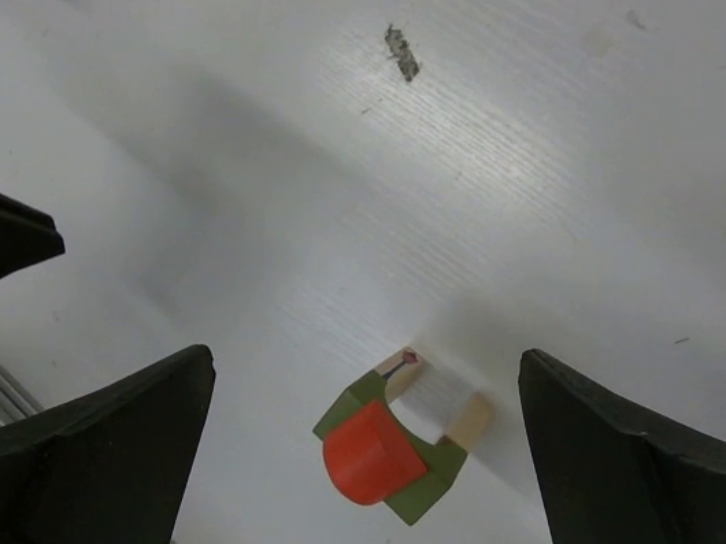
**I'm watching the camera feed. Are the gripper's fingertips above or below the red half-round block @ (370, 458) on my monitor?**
above

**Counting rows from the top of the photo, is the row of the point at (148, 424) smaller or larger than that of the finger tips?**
larger

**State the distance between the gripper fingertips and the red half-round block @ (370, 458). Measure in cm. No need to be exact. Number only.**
8

